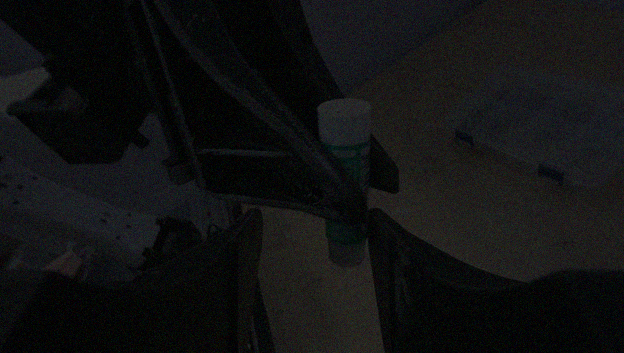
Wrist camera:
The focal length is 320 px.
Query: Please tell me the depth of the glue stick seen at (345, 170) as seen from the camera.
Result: I'd estimate 0.119 metres.
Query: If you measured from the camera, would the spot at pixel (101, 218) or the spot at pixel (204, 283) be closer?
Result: Looks like the spot at pixel (204, 283).
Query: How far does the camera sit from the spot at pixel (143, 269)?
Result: The camera is 0.448 metres from the spot at pixel (143, 269).
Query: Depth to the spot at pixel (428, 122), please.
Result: About 0.538 metres.
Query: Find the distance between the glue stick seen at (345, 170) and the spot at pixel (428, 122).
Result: About 0.466 metres.
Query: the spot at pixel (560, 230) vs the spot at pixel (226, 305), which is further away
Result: The spot at pixel (560, 230) is further.
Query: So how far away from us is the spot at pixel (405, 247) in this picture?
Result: About 0.102 metres.
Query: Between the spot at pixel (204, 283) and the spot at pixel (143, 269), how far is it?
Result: About 0.424 metres apart.
